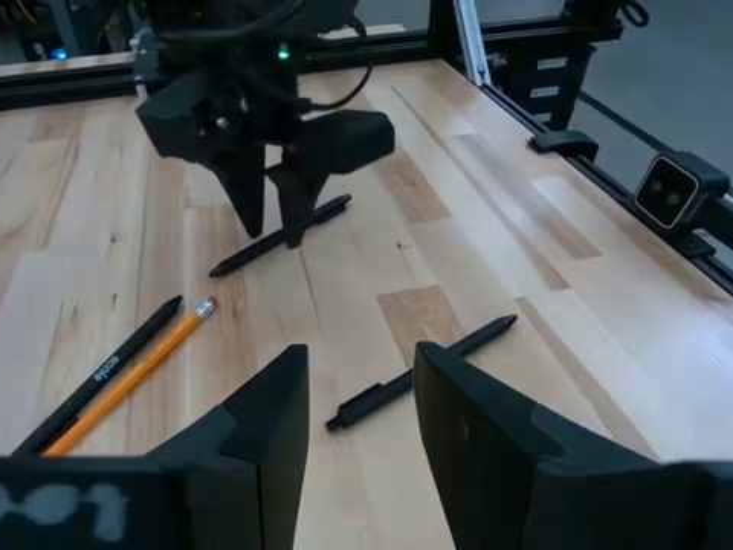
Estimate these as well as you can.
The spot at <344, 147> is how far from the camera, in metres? 0.285 metres
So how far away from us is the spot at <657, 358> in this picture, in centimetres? 31.4 centimetres
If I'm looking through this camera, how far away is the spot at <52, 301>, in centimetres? 33.2 centimetres
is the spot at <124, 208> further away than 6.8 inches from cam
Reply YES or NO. YES
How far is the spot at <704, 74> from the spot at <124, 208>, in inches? 143.2 inches
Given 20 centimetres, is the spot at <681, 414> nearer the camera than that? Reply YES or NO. NO
